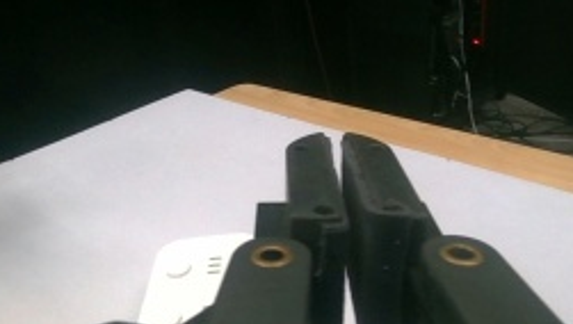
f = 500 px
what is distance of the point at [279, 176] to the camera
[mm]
463mm
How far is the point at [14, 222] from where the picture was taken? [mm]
432mm
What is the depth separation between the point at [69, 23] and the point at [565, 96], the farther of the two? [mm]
916mm
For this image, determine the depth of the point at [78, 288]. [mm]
345mm
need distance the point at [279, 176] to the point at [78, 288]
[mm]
196mm
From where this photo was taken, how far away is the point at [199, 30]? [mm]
1315mm
